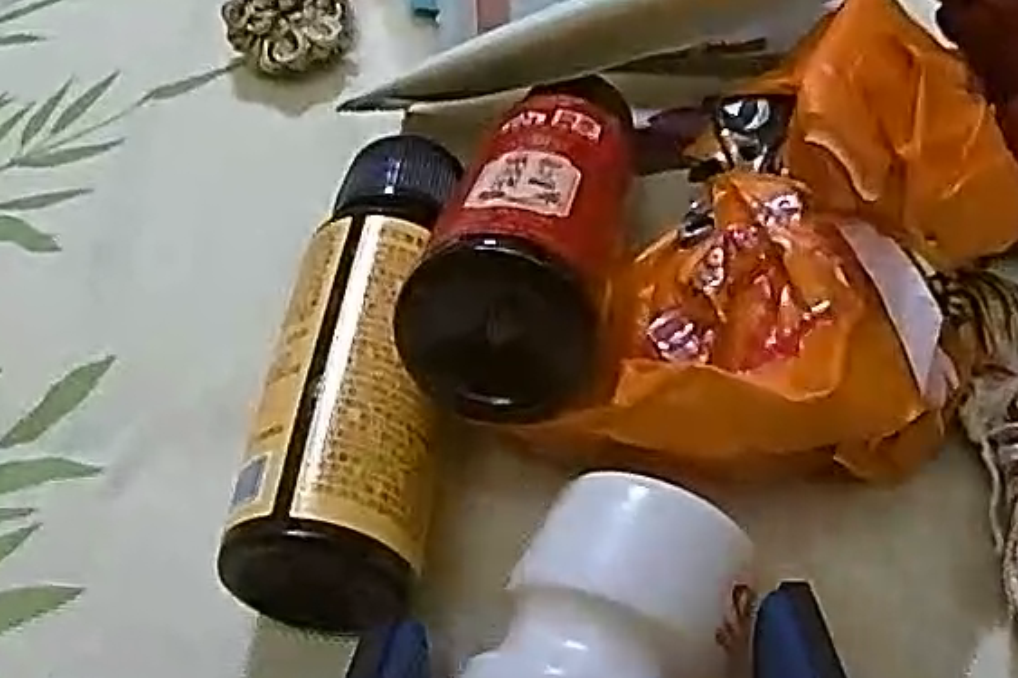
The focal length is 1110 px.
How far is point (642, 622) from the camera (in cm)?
10.7
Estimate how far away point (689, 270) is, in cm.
12.9
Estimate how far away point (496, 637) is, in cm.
13.0
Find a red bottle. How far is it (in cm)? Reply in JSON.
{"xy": [521, 246], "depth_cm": 11.9}
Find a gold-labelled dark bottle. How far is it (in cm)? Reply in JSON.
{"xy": [331, 409], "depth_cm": 12.4}
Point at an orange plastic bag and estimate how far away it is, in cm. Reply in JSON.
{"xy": [792, 301], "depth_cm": 12.3}
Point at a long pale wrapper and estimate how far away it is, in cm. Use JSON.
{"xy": [666, 11], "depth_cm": 15.6}
